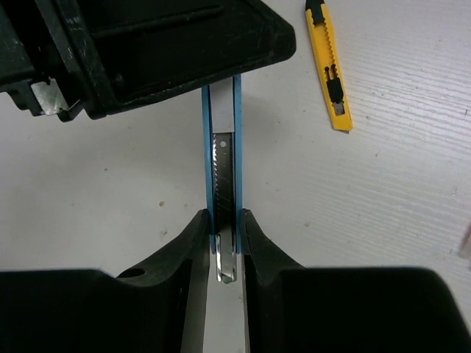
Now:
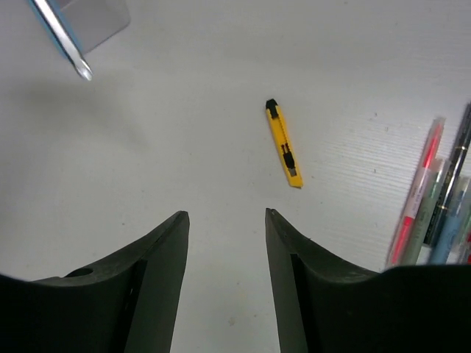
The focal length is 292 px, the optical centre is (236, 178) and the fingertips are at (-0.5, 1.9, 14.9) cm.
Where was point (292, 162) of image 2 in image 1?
[339, 94]
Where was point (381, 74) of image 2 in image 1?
out of view
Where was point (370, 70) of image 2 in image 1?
out of view
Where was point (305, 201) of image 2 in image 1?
[354, 152]
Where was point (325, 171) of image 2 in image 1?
[386, 109]
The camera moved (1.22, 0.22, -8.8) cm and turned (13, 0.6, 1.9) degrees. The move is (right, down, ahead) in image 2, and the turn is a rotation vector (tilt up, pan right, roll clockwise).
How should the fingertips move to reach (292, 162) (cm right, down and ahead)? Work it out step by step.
Same point in image 1: (339, 94)
Lens distortion: small
Without the rotation = (339, 94) rotated by (-13, -0.6, -1.9) degrees = (330, 159)
Parallax in x = 330 - 292 = 38 px
Pixels from centre = 330 - 236 = 94 px
Depth = (focal length * move right - pixels from centre * move ahead) / parallax = (292 * 1.22 - 94 * (-8.8)) / 38 = (356.24 - (-827.2)) / 38 = 1183.44 / 38 = 31.1 cm
Right of the camera = (x - centre x) * depth / focal length = (292 - 236) * 31.1 / 292 = 6.0 cm
Down from the camera = (y - centre y) * depth / focal length = (162 - 178) * 31.1 / 292 = -1.7 cm
From the fingertips = (right, down, depth) - fingertips = (6.0, -1.7, 31.1) - (-0.5, 1.9, 14.9) = (6.5, -3.6, 16.2) cm
Between the fingers? no
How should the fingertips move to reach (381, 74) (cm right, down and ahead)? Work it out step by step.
Same point in image 1: out of view, so can't triangulate
Estimated depth ~ 30.0 cm
Right of the camera ~ 15.1 cm
Down from the camera ~ -10.8 cm
From the fingertips = (right, down, depth) - fingertips = (15.1, -10.8, 30.0) - (-0.5, 1.9, 14.9) = (15.6, -12.7, 15.1) cm
Between the fingers? no
